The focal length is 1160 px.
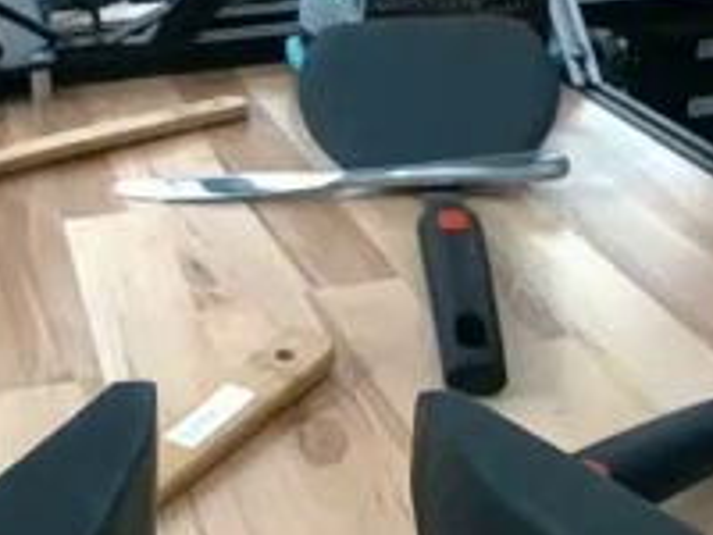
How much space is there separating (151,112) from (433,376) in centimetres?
29.6

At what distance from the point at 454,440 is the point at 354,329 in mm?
368

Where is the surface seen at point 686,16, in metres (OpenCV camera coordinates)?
(0.231, -0.180, 0.864)

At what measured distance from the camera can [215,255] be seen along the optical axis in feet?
1.71

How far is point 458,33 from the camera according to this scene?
622 mm

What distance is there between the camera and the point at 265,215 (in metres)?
0.56

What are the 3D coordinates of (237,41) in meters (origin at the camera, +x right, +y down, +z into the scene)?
(-0.082, -0.151, 0.769)

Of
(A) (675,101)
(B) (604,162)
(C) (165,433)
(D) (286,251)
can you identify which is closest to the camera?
(C) (165,433)

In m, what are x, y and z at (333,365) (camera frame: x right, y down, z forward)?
(-0.010, 0.037, 0.438)

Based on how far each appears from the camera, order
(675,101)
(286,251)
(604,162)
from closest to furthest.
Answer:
(286,251) < (604,162) < (675,101)

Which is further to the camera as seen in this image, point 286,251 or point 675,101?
point 675,101

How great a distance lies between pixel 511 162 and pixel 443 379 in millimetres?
190

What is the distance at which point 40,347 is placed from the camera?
44.7cm

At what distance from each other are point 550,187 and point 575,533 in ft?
1.70

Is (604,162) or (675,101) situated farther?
(675,101)

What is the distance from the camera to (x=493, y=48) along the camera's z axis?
620 mm

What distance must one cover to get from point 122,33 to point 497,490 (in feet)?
2.36

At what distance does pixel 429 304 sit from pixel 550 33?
0.29 metres

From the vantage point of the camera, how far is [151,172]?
1.994 feet

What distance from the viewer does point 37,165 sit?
0.61 meters

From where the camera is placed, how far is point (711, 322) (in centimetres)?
47.3

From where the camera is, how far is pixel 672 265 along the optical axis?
1.684ft
